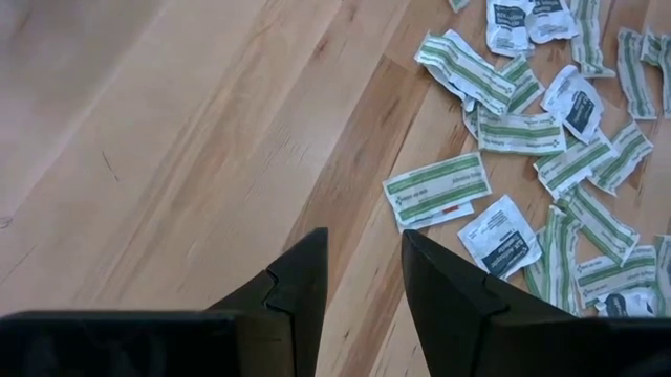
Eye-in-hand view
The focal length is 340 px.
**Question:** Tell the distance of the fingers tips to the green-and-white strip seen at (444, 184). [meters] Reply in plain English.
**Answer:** The distance from the fingertips to the green-and-white strip seen at (444, 184) is 0.156 m.

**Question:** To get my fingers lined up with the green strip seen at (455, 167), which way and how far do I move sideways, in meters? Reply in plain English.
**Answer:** I need to move sideways to line up with the green strip seen at (455, 167), and the move is 0.077 m right.

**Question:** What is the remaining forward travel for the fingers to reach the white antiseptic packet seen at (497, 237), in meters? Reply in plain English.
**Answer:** The fingertips would draw even with the white antiseptic packet seen at (497, 237) after a forward move of 0.131 m.

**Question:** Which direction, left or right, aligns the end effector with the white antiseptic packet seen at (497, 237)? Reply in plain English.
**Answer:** From the hand's current position, the white antiseptic packet seen at (497, 237) is to the right.

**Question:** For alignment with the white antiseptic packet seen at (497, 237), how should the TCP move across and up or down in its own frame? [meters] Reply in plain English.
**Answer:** The sideways and vertical offset from the gripper's axis to the white antiseptic packet seen at (497, 237) is 0.110 m right and 0.064 m down.

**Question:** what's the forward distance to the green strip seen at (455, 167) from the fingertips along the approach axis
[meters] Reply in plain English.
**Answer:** For the fingertips to be even with the green strip seen at (455, 167), the arm must advance 0.147 m.

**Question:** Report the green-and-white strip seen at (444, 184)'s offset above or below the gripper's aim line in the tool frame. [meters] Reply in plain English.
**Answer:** The up/down offset of the green-and-white strip seen at (444, 184) from the tool axis, in the end effector's frame, is 0.025 m down.

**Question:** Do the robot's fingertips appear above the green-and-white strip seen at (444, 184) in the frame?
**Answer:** No.

